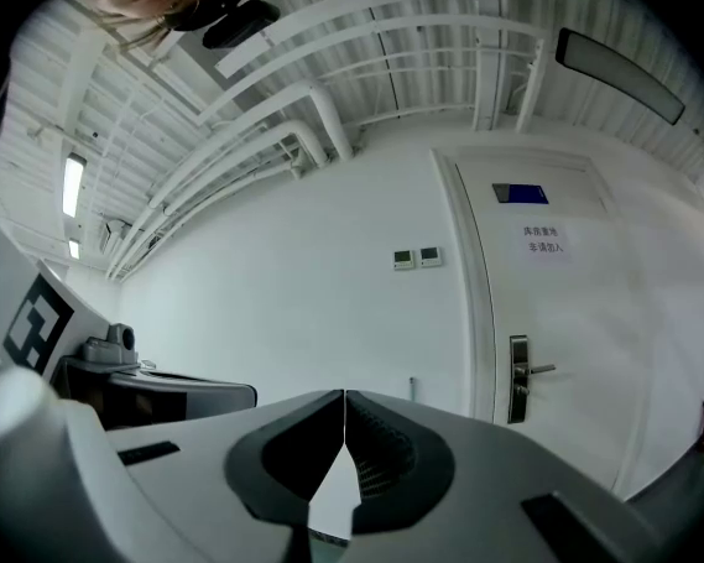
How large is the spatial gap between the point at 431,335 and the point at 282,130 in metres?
1.292

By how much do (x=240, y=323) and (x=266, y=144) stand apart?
1.093m

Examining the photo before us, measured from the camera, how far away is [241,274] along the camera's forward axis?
43.17 inches

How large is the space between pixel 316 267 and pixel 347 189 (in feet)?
1.603

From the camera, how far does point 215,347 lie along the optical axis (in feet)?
3.336

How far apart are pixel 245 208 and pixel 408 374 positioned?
1.545m

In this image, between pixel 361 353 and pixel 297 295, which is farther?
pixel 297 295

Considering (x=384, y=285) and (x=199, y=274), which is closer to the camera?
(x=384, y=285)

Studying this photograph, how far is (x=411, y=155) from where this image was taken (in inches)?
37.52

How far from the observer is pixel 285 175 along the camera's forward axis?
125.7 centimetres

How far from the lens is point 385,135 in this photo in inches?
42.07

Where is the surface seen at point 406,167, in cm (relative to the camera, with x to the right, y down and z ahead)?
(30.1, -63.5, 93.6)

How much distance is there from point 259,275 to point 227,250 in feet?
1.513

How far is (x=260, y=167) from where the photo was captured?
118.3cm

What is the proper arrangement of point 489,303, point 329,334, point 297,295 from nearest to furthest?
1. point 489,303
2. point 329,334
3. point 297,295

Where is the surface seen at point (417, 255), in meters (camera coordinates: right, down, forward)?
(0.283, -0.114, 0.780)

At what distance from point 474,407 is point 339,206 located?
1124 millimetres

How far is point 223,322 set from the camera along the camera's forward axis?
1046mm

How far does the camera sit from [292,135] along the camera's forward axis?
106.2 centimetres

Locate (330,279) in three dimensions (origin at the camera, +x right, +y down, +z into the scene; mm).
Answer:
(-100, -12, 882)

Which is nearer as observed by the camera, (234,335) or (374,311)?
(374,311)

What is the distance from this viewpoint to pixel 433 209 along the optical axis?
817 millimetres

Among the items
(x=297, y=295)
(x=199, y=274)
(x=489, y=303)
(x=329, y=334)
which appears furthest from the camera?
(x=199, y=274)
